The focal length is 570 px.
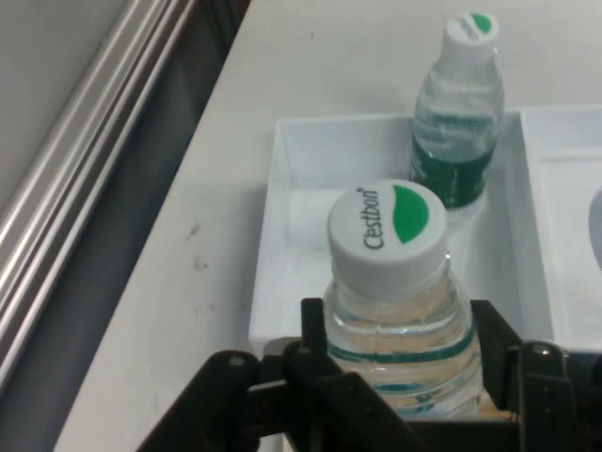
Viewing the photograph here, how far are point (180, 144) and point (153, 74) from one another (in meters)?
0.215

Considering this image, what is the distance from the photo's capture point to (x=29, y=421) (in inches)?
26.48

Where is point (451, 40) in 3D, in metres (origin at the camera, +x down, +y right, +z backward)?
(-0.111, 0.090, -0.343)

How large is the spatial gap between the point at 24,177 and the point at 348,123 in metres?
0.396

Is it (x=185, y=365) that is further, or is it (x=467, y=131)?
(x=185, y=365)

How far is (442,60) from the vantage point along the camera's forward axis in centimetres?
36.6

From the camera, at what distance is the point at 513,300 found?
0.444 meters

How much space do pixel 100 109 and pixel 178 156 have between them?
11.08 inches

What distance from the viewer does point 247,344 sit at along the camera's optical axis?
0.459 metres

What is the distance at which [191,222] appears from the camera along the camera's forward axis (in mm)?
532

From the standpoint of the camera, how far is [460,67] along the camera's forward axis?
35.4 cm

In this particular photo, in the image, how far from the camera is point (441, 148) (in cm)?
40.1

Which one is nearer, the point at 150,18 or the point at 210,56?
the point at 150,18

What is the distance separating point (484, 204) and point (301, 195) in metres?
0.162

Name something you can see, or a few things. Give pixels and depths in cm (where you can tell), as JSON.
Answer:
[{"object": "white box", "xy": [282, 274], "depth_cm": 48.0}, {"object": "held bottle", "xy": [400, 311]}]

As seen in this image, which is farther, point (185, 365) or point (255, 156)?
point (255, 156)

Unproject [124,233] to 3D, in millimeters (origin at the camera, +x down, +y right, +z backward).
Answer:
(11, -259, -836)

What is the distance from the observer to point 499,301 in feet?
1.460
